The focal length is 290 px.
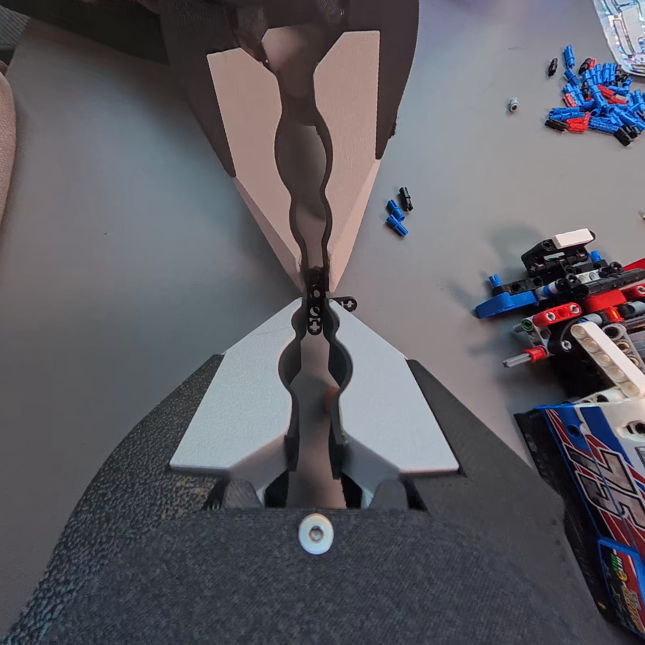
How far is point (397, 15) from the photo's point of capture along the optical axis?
0.355ft

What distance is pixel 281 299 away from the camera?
0.167 meters

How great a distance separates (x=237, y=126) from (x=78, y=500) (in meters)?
0.173

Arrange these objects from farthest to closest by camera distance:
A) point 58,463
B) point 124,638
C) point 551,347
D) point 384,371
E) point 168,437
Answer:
1. point 551,347
2. point 58,463
3. point 384,371
4. point 168,437
5. point 124,638

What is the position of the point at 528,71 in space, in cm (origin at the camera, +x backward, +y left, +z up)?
(-25.9, -17.5, 21.4)

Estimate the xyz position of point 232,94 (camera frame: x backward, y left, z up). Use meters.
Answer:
(-0.116, 0.035, 0.088)

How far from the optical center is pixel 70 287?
0.498 ft

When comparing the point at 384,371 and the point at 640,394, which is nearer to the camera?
the point at 384,371

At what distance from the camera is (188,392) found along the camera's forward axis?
0.265 ft

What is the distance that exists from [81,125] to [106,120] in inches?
0.58

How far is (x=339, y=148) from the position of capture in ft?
0.406

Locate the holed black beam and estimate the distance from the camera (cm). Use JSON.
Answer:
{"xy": [314, 316], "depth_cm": 14.7}

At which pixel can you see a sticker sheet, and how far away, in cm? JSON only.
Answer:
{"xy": [634, 24], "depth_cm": 29.2}

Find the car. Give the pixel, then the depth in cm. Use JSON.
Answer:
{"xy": [592, 357], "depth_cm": 14.6}

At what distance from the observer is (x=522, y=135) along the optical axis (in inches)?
9.21

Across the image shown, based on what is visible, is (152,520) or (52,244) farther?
(52,244)

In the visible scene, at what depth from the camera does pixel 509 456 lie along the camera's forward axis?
6.6 centimetres

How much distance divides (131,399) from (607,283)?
9.88 inches

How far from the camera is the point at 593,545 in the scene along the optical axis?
0.143 meters
